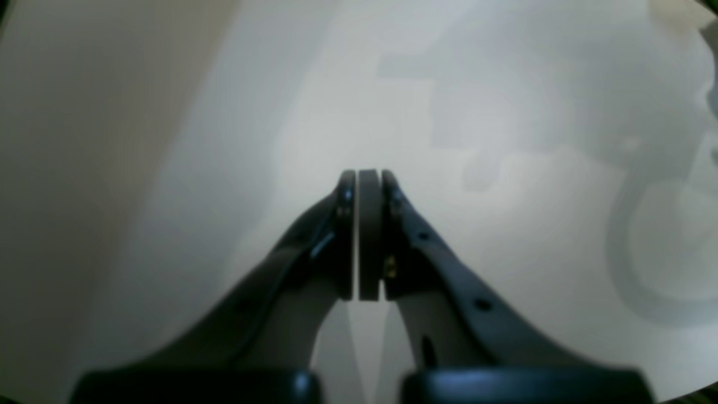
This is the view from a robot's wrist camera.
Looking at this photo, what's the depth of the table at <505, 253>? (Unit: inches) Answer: About 6.8 inches
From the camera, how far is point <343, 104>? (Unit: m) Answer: About 0.196 metres
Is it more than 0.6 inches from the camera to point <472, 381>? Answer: Yes
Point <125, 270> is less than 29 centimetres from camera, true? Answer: Yes
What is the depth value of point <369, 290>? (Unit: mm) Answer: About 100 millimetres
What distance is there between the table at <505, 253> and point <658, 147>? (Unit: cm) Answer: About 10.3 centimetres
